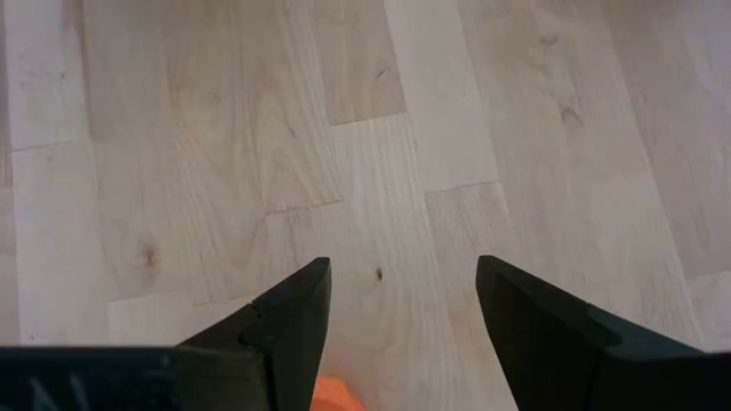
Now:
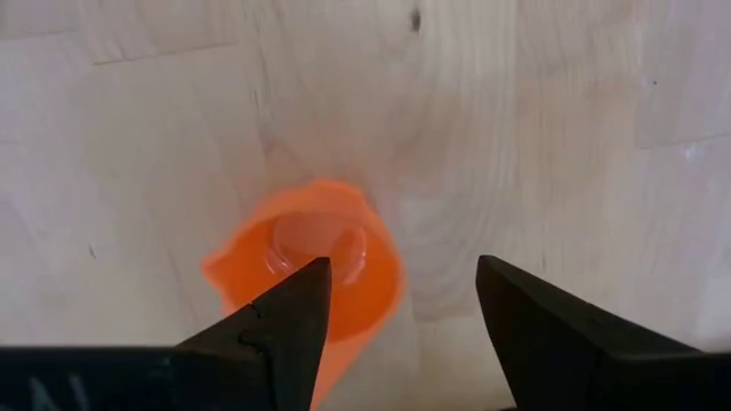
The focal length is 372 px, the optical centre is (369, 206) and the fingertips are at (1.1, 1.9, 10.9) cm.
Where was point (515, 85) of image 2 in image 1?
[448, 309]
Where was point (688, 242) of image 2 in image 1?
out of view
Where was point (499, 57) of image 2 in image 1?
[434, 293]
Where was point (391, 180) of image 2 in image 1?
[371, 378]
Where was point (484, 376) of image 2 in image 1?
out of view
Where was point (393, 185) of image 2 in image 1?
[373, 381]
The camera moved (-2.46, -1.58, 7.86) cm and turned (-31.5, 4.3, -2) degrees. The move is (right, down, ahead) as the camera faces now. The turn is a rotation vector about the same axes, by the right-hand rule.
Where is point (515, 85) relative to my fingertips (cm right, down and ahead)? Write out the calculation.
In image 1: (448, 309)
Lens distortion: small
With the camera's turn undone = (448, 309) rotated by (31.5, -4.3, 2) degrees = (419, 101)
Shift in x = 419 - 515 = -96 px
Pixels from centre = 419 - 369 = 50 px
Depth = (focal length × move right - pixels from centre × move ahead) / shift = (372 × (-2.46) - 50 × 7.86) / (-96) = (-915.12 - 393) / (-96) = -1308.12 / (-96) = 13.6 cm
Right of the camera = (x - centre x) × depth / focal length = (515 - 369) × 13.6 / 372 = 5.3 cm
Down from the camera = (y - centre y) × depth / focal length = (85 - 206) × 13.6 / 372 = -4.4 cm
From the fingertips = (right, down, depth) - fingertips = (5.3, -4.4, 13.6) - (1.1, 1.9, 10.9) = (4.2, -6.3, 2.7) cm
If I closed now, would that point be between the fingertips? no
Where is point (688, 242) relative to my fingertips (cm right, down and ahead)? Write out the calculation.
In image 1: out of view, so can't triangulate
Estimated depth ≈ 17.0 cm
Right of the camera ≈ 14.8 cm
Down from the camera ≈ 1.7 cm
From the fingertips = (right, down, depth) - fingertips = (14.8, 1.7, 17.0) - (1.1, 1.9, 10.9) = (13.7, -0.2, 6.1) cm
If I closed now, would that point be between the fingertips? no
